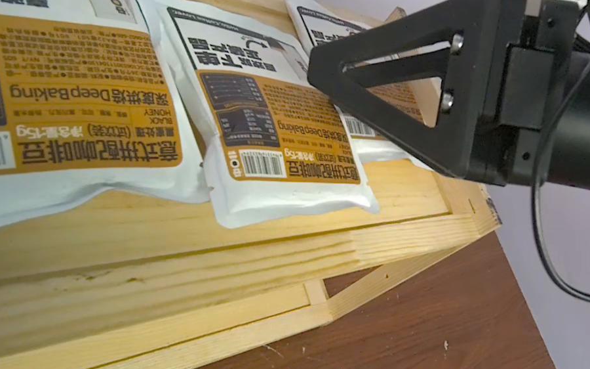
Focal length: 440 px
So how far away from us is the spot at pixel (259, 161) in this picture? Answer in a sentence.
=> Looking through the camera, the spot at pixel (259, 161) is about 19.6cm away.
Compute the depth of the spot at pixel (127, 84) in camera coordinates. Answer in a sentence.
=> The camera sees the spot at pixel (127, 84) at a depth of 18.2cm.
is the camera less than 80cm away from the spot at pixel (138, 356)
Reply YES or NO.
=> YES
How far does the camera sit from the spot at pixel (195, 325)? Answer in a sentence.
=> The spot at pixel (195, 325) appears at a camera distance of 36.9cm.
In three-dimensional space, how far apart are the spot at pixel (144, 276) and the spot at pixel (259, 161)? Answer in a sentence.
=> The distance from the spot at pixel (144, 276) to the spot at pixel (259, 161) is 6.1cm.
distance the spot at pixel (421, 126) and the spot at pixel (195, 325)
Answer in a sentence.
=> As the crow flies, the spot at pixel (421, 126) to the spot at pixel (195, 325) is 26.8cm.
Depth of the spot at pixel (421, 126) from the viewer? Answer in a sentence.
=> The depth of the spot at pixel (421, 126) is 16.8cm.
